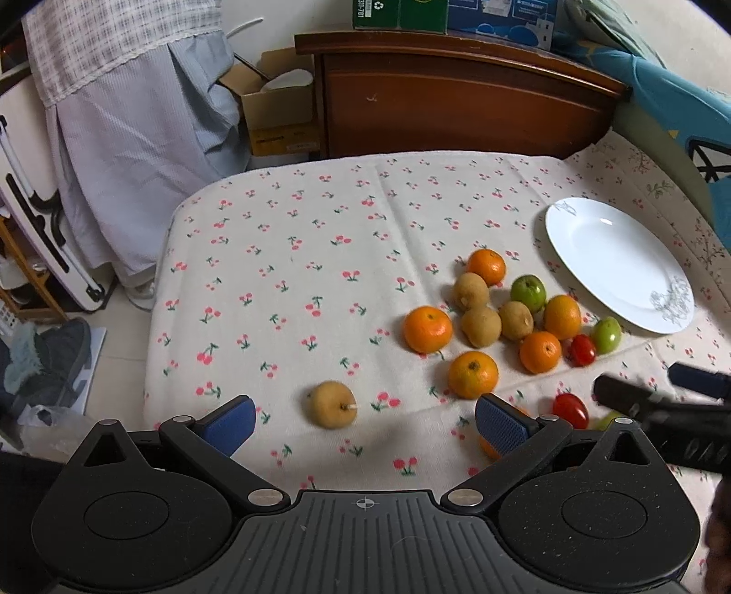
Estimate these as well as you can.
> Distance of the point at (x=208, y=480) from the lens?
2.6 inches
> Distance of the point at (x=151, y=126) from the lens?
15.8 inches
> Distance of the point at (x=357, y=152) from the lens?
17.9 inches
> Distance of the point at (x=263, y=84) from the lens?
24.7 inches
